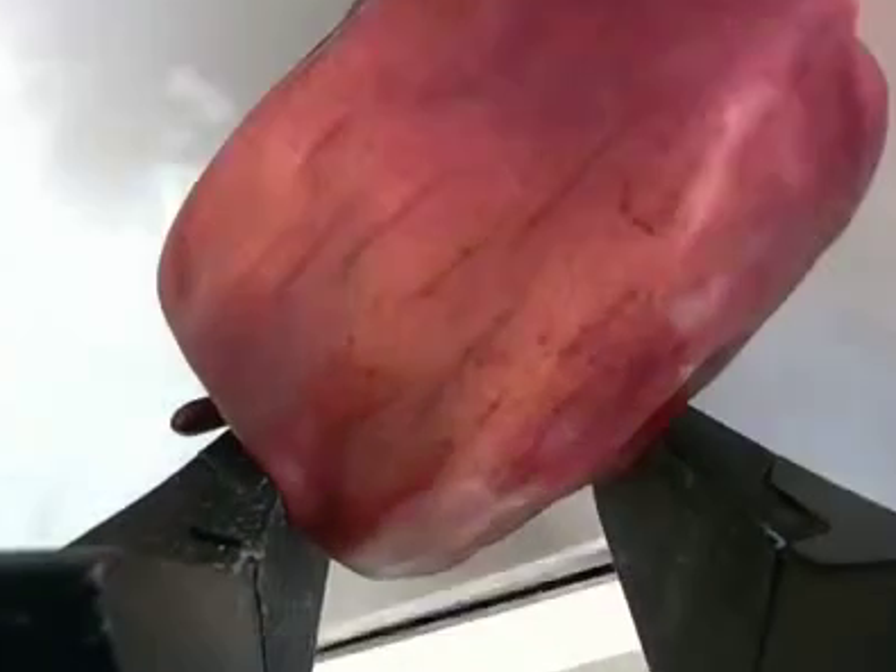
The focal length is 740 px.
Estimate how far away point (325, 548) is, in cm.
7.5
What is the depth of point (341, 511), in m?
0.071
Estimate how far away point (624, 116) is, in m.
0.064
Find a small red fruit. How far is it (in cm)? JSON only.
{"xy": [529, 214], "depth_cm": 6.5}
